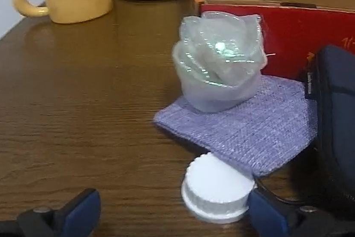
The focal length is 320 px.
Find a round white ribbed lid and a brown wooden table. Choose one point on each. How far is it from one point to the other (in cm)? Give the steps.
Round white ribbed lid: pixel (217, 193), depth ≈ 15.6 cm
Brown wooden table: pixel (27, 120), depth ≈ 23.6 cm
Offset in the image plane ≈ 14.3 cm
Depth offset = 23.6 - 15.6 = 8.0 cm
Straight-line distance = √(offset in the image plane² + depth offset²) = √(14.3² + 8.0²) = 16.4 cm
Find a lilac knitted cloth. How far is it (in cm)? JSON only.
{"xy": [246, 124], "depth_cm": 18.4}
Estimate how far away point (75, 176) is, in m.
0.188
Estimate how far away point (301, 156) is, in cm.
19.1
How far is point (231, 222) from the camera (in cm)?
15.8
